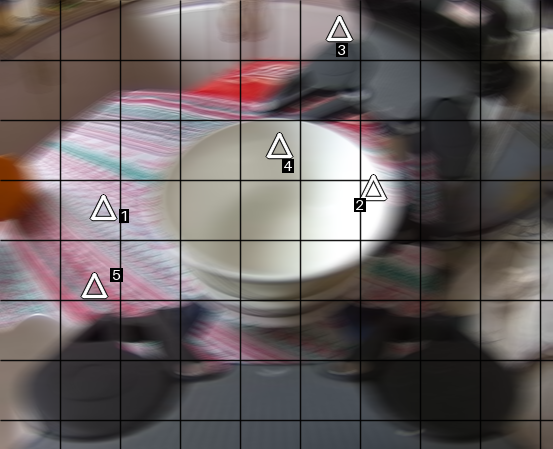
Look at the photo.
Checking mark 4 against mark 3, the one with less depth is mark 4.
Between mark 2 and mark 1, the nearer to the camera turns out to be mark 2.
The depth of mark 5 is 17.5 centimetres.
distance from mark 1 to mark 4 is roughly 20.1 centimetres
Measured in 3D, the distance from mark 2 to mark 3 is 70.2 centimetres.
